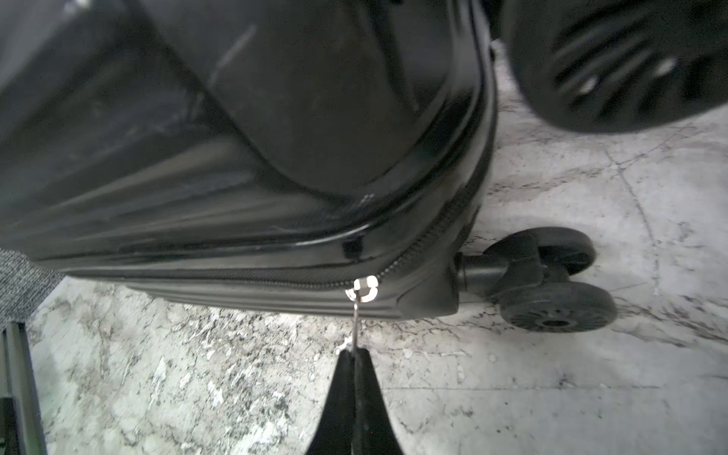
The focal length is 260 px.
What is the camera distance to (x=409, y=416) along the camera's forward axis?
6.67 inches

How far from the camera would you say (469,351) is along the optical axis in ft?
0.572

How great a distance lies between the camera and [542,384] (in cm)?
15.1

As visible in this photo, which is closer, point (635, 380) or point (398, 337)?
point (635, 380)

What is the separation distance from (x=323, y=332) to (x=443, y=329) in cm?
10.4

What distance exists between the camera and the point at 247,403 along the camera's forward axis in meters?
0.222

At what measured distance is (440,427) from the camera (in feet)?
0.524

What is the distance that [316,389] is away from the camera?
8.03 inches

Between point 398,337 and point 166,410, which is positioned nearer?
point 398,337

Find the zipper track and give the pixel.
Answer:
(236, 278)

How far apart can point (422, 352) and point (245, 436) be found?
0.522ft

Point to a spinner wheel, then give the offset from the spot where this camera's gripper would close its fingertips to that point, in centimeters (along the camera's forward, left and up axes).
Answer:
[551,284], offset (3.4, -9.9, 2.0)

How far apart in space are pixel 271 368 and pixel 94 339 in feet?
1.090

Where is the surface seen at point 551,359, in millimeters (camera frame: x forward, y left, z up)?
(155, -120, -79)

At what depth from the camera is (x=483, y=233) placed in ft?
0.697

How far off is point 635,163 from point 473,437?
0.217m

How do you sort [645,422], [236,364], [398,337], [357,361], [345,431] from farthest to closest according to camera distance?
[236,364]
[398,337]
[645,422]
[357,361]
[345,431]

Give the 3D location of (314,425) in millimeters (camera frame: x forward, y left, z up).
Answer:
(191, 31, -143)

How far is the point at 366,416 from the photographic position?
2.54 inches

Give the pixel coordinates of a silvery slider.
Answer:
(364,289)
